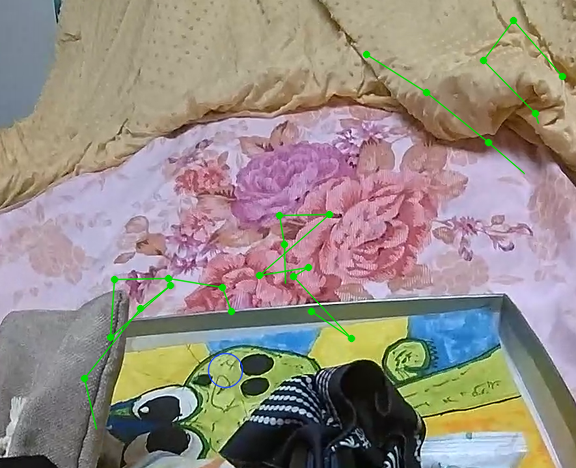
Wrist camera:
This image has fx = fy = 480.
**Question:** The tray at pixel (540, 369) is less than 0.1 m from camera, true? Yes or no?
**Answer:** No

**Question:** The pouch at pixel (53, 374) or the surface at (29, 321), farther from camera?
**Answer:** The surface at (29, 321)

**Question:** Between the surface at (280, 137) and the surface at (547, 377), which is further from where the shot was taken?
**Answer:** The surface at (280, 137)

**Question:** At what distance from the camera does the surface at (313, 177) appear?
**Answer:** 0.536 m

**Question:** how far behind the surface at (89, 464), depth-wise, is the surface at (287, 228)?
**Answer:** 0.333 m

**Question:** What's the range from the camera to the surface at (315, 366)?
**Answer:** 0.334 m

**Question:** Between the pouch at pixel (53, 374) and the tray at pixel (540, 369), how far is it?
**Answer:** 0.270 m

